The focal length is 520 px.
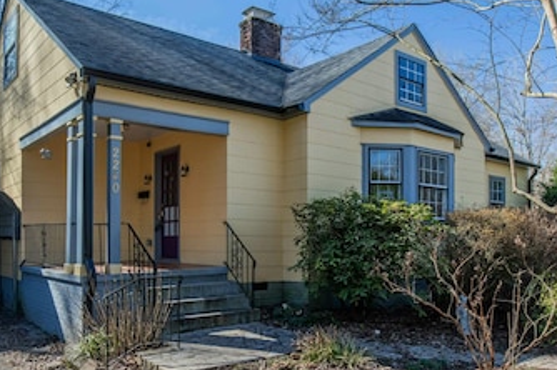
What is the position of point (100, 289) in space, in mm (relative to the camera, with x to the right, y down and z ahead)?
(-2482, 1452, 6866)

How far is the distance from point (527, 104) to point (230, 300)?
15.9 ft

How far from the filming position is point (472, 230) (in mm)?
7892

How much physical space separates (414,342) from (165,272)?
381 cm

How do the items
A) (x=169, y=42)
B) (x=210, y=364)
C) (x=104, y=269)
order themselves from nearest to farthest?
(x=210, y=364) → (x=104, y=269) → (x=169, y=42)

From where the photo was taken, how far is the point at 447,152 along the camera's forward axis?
38.3ft

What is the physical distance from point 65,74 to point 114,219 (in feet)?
8.96

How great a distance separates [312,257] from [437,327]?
2.21 metres

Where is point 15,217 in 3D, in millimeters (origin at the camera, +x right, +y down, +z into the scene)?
(-5176, 636, 9690)

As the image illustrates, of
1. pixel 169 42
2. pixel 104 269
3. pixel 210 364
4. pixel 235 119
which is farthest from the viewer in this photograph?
pixel 169 42

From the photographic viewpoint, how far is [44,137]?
9.29 meters

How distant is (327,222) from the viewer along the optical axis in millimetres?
8085

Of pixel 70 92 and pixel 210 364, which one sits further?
pixel 70 92

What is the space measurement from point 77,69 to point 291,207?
419 cm

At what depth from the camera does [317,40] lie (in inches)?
196

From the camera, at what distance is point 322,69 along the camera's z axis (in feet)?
38.7

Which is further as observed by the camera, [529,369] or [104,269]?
[104,269]

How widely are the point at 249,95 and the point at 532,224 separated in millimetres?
5021

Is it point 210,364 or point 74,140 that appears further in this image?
point 74,140

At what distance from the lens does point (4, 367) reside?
6103 millimetres

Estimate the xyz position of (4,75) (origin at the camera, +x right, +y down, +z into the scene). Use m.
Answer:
(-6.50, -2.56, 12.01)

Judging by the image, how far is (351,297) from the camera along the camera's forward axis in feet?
25.9

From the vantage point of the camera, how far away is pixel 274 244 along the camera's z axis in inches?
373
